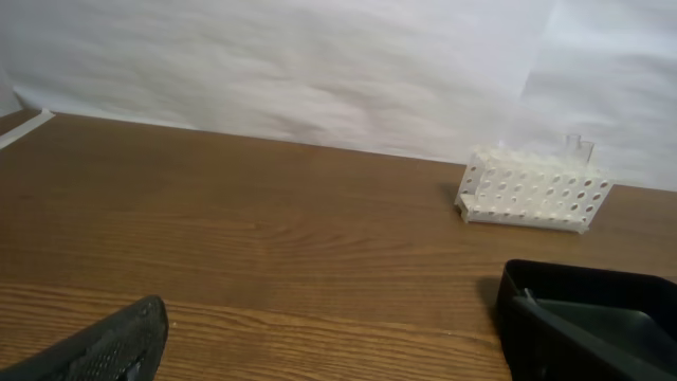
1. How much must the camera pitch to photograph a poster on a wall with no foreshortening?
30 deg.
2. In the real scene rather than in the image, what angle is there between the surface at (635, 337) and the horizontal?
0 deg.
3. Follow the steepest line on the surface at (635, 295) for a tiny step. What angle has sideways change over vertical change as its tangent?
7 deg.
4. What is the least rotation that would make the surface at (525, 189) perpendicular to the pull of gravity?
89 deg.
